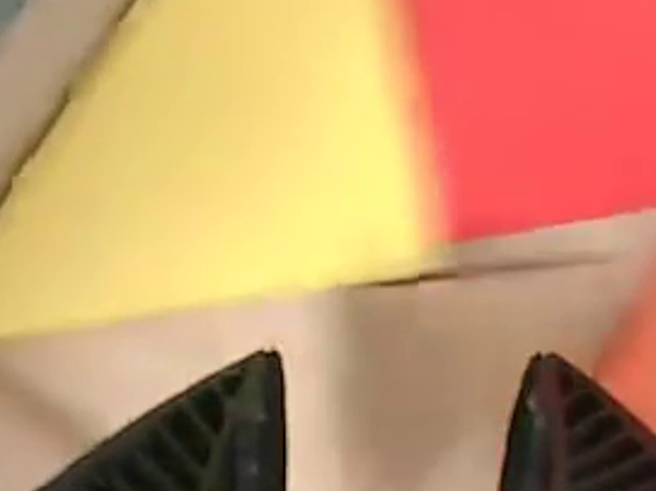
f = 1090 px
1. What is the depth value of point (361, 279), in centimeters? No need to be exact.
14 centimeters.
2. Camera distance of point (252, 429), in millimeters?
109 millimeters.
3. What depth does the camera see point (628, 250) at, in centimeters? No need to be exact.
14 centimeters.
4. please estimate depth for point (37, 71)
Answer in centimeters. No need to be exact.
14 centimeters.
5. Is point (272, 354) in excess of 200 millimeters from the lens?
No.
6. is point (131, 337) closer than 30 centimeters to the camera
Yes.
